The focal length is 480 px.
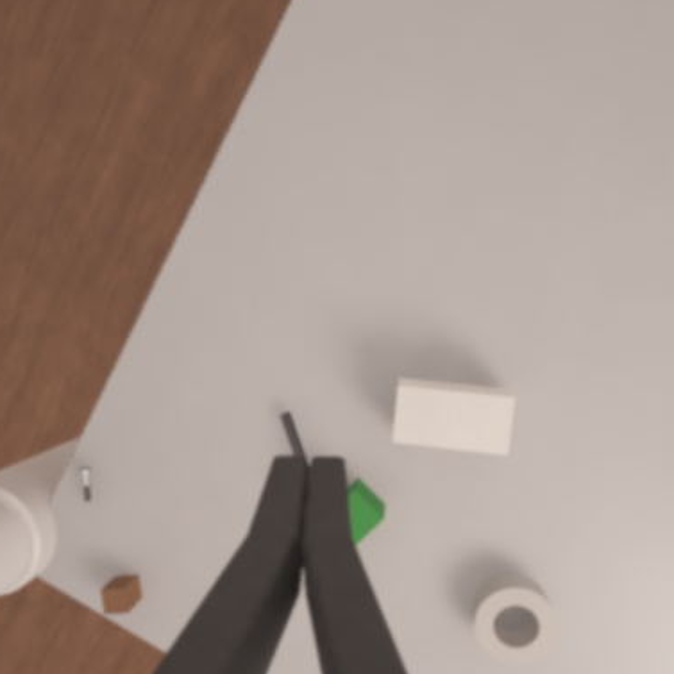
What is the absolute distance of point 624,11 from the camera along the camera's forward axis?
1.010 feet

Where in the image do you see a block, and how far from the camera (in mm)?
[453, 415], 309 mm

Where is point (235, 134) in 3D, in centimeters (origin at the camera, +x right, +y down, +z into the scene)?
(-7.1, -14.0, 34.9)

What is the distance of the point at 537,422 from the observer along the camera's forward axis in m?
0.333

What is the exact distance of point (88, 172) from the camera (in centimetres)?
110.7

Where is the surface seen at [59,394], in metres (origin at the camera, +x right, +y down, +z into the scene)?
(-0.643, 0.139, 1.156)

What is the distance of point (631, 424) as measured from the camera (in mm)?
323

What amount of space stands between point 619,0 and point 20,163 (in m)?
1.216

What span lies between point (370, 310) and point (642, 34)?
247 mm

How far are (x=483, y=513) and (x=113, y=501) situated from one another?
28.4cm

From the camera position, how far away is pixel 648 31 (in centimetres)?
30.6

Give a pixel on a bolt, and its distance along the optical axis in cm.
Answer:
(86,481), 37.8 cm

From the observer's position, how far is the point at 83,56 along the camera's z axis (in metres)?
1.090

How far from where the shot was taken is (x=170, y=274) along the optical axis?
363 mm

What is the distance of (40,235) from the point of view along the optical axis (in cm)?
113.4
